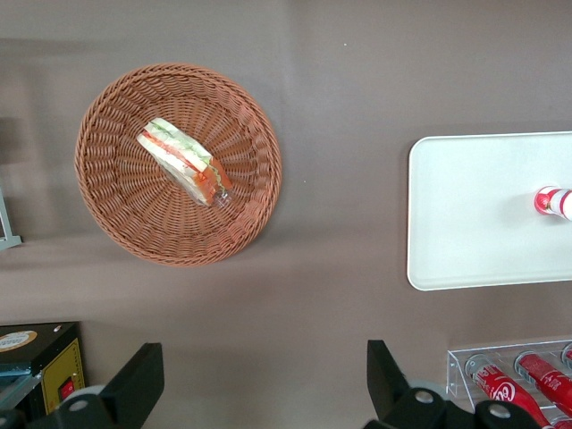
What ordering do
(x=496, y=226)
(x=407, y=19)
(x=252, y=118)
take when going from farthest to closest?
(x=496, y=226)
(x=407, y=19)
(x=252, y=118)

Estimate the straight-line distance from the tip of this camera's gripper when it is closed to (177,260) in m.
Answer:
0.39

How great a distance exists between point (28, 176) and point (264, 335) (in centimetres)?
46.5

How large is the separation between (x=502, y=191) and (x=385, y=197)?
20.6 cm

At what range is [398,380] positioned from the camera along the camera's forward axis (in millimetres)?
114

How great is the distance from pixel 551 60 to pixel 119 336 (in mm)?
858

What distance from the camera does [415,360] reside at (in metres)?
0.64

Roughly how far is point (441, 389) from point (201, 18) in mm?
768

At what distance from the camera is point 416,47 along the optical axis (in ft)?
1.79

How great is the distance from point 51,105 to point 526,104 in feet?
2.50

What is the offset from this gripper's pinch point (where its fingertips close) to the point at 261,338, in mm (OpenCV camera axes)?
(-36, 158, 450)

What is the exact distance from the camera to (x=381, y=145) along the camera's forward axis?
56.8 cm

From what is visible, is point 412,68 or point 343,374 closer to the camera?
point 412,68

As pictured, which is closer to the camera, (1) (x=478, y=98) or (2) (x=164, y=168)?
(2) (x=164, y=168)

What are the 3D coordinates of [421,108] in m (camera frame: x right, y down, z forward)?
(0.216, -0.181, 0.563)

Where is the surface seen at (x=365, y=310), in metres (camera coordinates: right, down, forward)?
(0.136, 0.162, 0.616)

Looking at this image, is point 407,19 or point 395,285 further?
point 395,285

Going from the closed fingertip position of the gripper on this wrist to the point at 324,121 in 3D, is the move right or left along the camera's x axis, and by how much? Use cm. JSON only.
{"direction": "right", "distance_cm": 7.0}

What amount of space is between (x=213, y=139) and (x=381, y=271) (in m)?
0.36

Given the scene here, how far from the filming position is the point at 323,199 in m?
0.58

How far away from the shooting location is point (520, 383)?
2.042 ft

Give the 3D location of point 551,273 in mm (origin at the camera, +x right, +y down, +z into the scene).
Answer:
(478, 97, 625)

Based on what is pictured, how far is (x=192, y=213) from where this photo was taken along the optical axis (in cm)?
55.5

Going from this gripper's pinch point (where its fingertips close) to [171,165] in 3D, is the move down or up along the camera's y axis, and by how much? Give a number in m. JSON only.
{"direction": "up", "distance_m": 0.122}

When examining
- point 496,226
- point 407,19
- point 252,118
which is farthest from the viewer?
point 496,226

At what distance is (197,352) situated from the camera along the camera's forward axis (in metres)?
0.61

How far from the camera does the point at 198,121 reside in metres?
0.53
